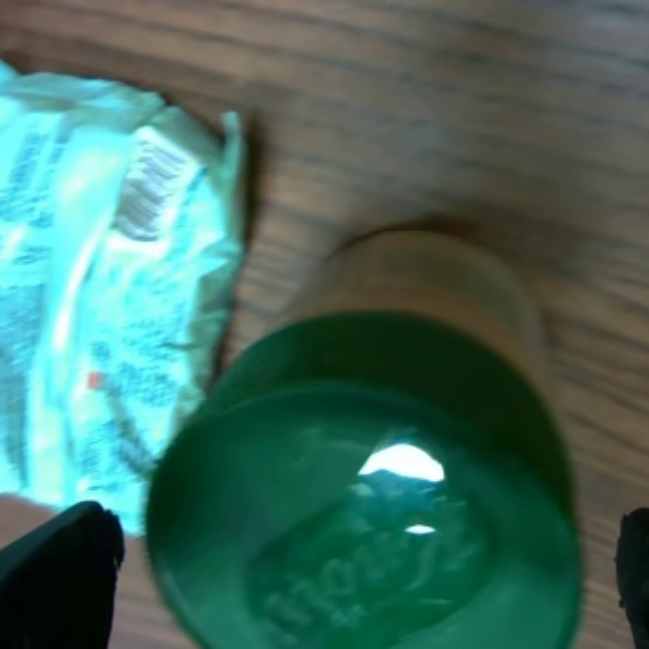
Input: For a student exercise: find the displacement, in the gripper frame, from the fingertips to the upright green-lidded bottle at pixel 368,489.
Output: left by 1 millimetre, up by 22 millimetres, back by 15 millimetres
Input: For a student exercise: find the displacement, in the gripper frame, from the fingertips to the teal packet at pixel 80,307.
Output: left by 76 millimetres, up by 13 millimetres, forward by 63 millimetres
